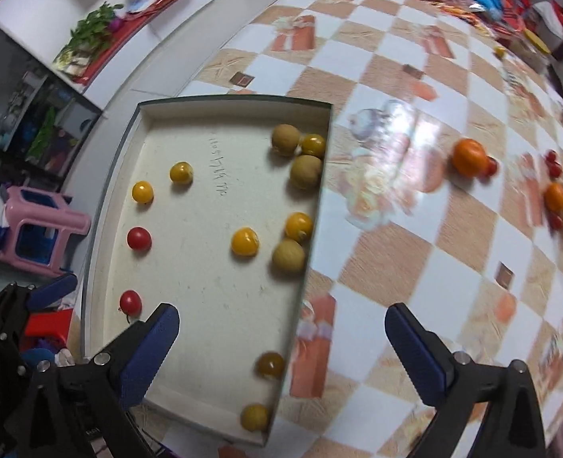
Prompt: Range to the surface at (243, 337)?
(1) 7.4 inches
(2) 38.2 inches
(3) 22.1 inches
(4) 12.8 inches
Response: 1

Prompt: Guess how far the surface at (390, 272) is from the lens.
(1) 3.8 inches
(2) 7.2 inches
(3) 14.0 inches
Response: 2

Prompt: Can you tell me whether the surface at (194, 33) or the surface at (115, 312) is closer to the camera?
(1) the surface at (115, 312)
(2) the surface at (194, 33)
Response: 1

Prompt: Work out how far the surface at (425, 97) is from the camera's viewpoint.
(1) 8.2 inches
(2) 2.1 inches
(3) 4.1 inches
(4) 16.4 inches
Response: 1

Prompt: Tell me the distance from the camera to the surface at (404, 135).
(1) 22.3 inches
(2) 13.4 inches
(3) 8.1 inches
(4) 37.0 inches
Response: 3

